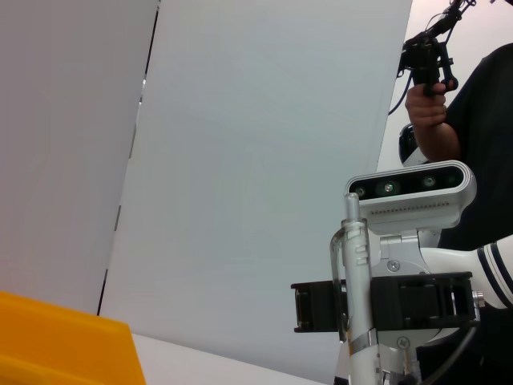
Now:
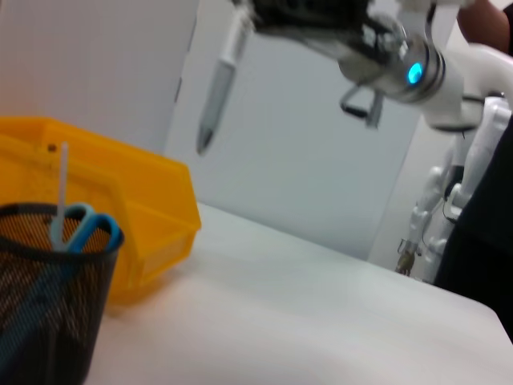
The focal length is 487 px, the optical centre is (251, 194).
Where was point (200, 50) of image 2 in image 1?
[139, 178]
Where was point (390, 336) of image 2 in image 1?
out of view
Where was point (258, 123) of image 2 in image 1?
[204, 245]
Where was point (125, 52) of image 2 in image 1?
[56, 195]
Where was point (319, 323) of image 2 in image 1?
out of view
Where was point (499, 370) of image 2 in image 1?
out of view
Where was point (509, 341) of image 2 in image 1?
out of view
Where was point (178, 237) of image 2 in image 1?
out of view
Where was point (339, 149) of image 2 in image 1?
[290, 265]
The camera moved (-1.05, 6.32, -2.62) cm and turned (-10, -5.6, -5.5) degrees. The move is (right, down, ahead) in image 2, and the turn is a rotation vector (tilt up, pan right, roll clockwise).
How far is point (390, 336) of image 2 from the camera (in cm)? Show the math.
In image 1: out of view, so can't triangulate
Depth: about 54.7 cm
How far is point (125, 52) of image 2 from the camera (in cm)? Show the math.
In image 1: (56, 195)
Lens distortion: small
With the camera's turn undone = (56, 195) rotated by (10, 5.6, 5.5) degrees = (111, 94)
Shift in y = 94 - 52 = 42 px
Pixels from centre = 94 - 194 = -100 px
Depth = (focal length * move down - pixels from centre * move ahead) / shift = (487 * 6.32 - (-100) * (-2.62)) / 42 = (3077.84 - 262) / 42 = 2815.84 / 42 = 67.0 cm
